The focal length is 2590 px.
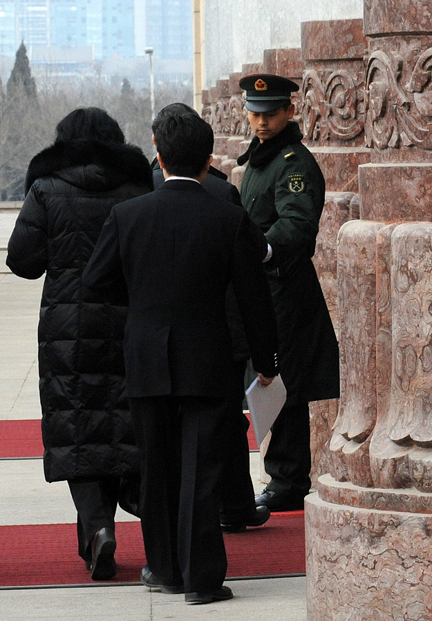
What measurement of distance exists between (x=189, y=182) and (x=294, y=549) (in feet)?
6.75

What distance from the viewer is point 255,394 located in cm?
959

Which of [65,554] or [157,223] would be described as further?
[65,554]

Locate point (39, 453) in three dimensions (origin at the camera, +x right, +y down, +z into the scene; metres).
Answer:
(-1.00, 0.81, 14.65)

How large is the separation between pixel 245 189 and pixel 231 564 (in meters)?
2.55

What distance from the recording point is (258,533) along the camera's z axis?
11125 millimetres

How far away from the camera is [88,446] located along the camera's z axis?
9.81 meters

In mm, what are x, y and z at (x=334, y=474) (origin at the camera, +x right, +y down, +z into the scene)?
(397, 548, 8648)

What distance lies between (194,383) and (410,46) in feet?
4.48

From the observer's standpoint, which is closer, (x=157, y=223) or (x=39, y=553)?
(x=157, y=223)

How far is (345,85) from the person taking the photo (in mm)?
12406

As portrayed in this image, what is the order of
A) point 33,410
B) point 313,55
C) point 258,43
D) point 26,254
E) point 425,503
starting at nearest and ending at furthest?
point 425,503
point 26,254
point 313,55
point 33,410
point 258,43

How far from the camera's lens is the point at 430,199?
821 centimetres

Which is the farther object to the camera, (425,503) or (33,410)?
(33,410)

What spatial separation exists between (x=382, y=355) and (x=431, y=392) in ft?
1.19

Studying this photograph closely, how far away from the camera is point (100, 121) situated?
10172mm

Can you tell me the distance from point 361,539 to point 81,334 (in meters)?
2.07

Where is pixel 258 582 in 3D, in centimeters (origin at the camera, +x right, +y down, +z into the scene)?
(15, 100, 948)

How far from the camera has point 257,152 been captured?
38.9ft

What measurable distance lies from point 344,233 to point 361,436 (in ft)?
2.30

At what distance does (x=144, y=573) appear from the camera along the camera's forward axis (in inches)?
369

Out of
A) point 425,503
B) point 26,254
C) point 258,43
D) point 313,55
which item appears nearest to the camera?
point 425,503

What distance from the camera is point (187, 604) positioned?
8914 mm
